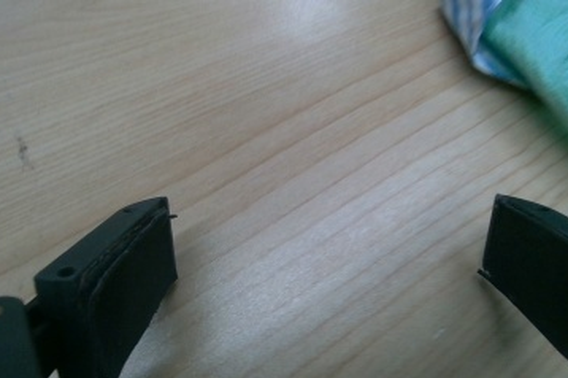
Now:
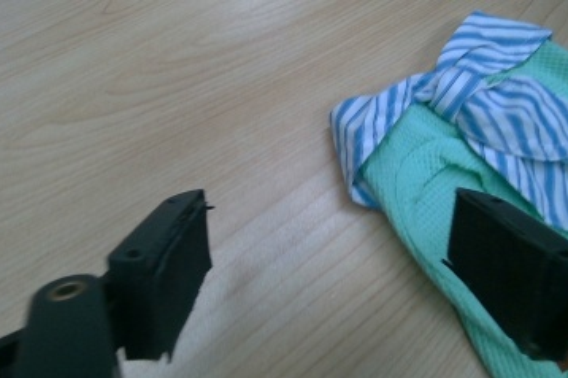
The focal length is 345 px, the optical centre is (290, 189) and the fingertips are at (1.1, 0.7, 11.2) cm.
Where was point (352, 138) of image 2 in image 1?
out of view
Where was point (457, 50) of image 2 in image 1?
out of view
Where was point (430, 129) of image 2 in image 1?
out of view
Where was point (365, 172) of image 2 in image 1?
[492, 32]
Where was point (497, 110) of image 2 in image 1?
out of view
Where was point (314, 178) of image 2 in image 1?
[417, 55]
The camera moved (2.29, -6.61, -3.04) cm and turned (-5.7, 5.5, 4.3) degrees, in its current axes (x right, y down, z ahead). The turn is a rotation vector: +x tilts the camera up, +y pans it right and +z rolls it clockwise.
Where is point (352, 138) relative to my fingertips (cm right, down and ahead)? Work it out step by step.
In image 1: out of view, so can't triangulate
Estimated depth ≈ 15.0 cm
Right of the camera = (x − centre x) × depth / focal length = (352 − 290) × 15.0 / 345 = 2.7 cm
Down from the camera = (y − centre y) × depth / focal length = (138 − 189) × 15.0 / 345 = -2.2 cm
From the fingertips = (right, down, depth) − fingertips = (2.7, -2.2, 15.0) − (1.1, 0.7, 11.2) = (1.6, -2.9, 3.8) cm
Between the fingers? no
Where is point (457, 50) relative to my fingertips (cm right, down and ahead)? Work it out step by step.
In image 1: out of view, so can't triangulate
Estimated depth ≈ 17.8 cm
Right of the camera ≈ 8.7 cm
Down from the camera ≈ -7.3 cm
From the fingertips = (right, down, depth) − fingertips = (8.7, -7.3, 17.8) − (1.1, 0.7, 11.2) = (7.6, -8.0, 6.6) cm
Between the fingers? no
